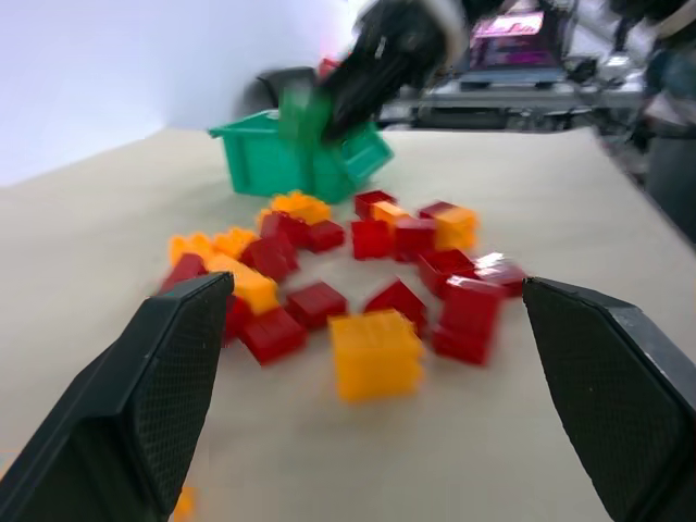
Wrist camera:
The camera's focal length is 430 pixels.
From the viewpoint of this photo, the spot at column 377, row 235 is 13.6 inches away.
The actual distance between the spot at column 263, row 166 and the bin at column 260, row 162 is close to 0.2 inches.
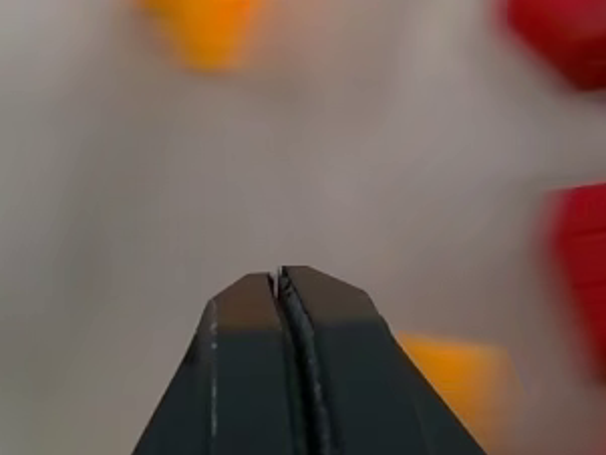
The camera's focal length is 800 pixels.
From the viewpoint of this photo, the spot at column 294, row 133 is 6.4 inches away.
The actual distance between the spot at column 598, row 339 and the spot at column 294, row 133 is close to 2.8 inches.
